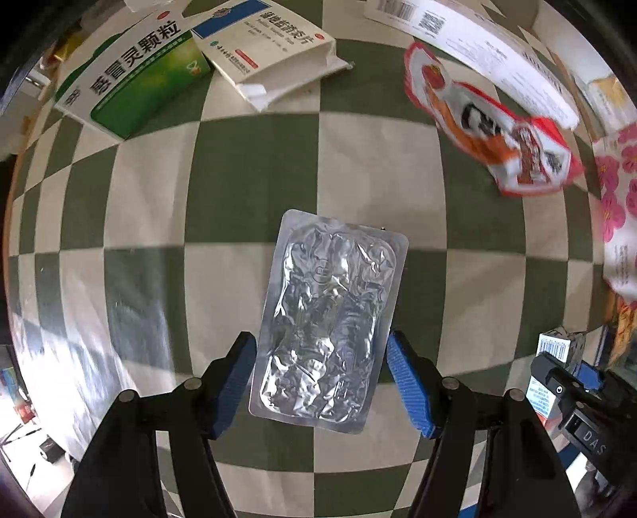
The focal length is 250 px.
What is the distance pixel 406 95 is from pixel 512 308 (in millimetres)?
196

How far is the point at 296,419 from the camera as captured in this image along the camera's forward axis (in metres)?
0.13

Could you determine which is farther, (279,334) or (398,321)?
(398,321)

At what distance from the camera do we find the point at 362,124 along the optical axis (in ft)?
0.49

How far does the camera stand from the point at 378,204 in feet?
0.50

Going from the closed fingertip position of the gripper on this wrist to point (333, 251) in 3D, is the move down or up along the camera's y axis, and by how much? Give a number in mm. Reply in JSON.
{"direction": "up", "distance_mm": 45}

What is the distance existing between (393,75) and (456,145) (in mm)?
79

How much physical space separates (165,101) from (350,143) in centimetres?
16.2

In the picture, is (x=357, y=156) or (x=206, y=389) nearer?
(x=206, y=389)

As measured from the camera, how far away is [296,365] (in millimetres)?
128

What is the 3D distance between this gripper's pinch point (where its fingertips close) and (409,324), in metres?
0.07

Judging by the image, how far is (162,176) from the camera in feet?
0.47

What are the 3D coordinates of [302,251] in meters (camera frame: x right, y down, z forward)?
(-0.009, -0.010, 0.126)

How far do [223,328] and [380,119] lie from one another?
0.18 meters

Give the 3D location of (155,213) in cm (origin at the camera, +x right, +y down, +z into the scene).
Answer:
(-12.0, -4.1, 14.5)

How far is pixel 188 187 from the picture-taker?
146 mm

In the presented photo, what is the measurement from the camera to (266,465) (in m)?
0.16

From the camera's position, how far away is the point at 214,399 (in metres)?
0.07

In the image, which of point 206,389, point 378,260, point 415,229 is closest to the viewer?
point 206,389

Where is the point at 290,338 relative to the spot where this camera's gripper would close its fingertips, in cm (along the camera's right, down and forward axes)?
(-1.6, 0.2, -0.2)

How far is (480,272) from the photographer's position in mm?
157

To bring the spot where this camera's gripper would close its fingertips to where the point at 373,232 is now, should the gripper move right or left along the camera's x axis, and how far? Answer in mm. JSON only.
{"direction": "right", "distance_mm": 28}

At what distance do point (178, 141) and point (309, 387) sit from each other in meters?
0.19

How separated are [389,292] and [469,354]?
10.1 centimetres

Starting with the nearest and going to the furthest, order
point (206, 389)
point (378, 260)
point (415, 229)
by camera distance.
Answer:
point (206, 389), point (378, 260), point (415, 229)

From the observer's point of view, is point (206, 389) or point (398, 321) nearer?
point (206, 389)

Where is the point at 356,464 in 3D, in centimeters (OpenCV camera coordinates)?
(3.0, 16.4, 15.8)
